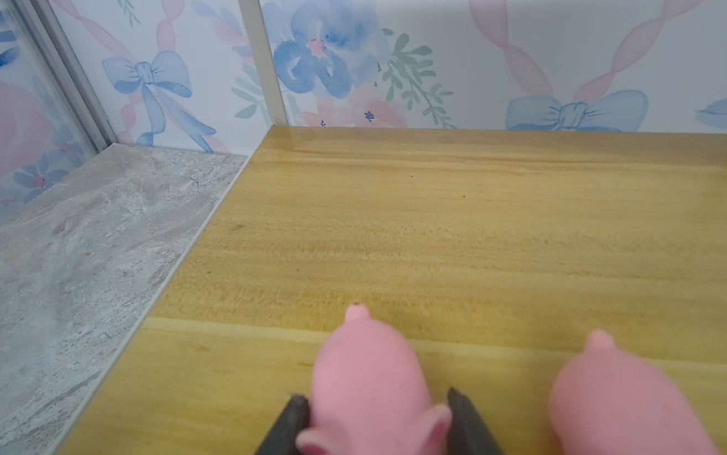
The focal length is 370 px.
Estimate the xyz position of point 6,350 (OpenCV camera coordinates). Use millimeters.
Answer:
(-305, 97, 338)

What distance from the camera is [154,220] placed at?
17.67 inches

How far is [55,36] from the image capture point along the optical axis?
52.0 cm

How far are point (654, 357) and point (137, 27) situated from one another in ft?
2.006

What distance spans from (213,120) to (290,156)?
1.296 feet

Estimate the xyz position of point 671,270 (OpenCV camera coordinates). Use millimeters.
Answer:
(117, 15, 137)

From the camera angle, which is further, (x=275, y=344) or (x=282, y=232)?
(x=282, y=232)

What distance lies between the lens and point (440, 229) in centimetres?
16.2

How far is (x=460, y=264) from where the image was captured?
0.486 feet

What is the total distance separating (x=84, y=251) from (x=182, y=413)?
1.285 feet

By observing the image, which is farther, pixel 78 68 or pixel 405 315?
pixel 78 68

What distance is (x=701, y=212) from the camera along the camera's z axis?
157 mm

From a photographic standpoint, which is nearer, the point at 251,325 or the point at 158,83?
the point at 251,325

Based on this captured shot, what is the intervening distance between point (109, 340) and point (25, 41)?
0.441m

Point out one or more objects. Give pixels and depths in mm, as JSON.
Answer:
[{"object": "end pig", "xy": [369, 424], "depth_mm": 81}]

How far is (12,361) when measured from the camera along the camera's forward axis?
0.329 m

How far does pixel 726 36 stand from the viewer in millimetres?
326

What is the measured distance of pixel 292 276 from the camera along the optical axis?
15.0 cm
